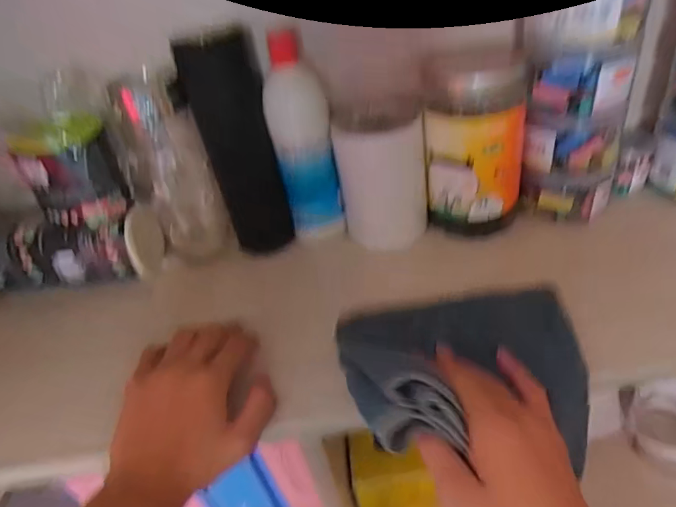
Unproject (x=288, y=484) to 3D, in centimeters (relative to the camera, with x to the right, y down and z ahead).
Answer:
(-4.9, 23.2, 48.6)

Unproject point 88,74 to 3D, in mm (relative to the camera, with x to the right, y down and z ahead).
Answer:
(-233, -168, 462)

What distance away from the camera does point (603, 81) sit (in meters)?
0.406

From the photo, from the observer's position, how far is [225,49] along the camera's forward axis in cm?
42.8

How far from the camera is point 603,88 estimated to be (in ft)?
1.345

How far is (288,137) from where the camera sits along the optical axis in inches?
18.17

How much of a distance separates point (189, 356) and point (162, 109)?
9.02 inches

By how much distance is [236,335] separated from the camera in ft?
1.335

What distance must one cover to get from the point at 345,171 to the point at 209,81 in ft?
0.502

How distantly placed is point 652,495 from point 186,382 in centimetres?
64.6

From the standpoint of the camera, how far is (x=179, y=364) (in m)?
0.357

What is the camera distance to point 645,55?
19.78 inches

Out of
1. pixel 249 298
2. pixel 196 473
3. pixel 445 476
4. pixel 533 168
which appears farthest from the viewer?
pixel 249 298

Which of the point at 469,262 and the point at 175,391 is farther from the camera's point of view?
the point at 469,262

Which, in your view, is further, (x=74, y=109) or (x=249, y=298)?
(x=249, y=298)

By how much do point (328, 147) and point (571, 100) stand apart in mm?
228

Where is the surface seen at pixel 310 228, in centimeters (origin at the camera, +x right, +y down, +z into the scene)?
(-3.0, -2.8, 53.9)

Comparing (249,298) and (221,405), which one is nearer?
(221,405)

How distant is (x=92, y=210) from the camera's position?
46.9cm

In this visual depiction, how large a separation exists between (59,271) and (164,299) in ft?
0.389

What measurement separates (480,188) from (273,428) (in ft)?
0.931

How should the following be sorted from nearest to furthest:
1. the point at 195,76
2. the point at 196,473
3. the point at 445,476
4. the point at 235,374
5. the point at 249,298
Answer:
the point at 445,476
the point at 196,473
the point at 235,374
the point at 195,76
the point at 249,298

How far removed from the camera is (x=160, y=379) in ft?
1.178
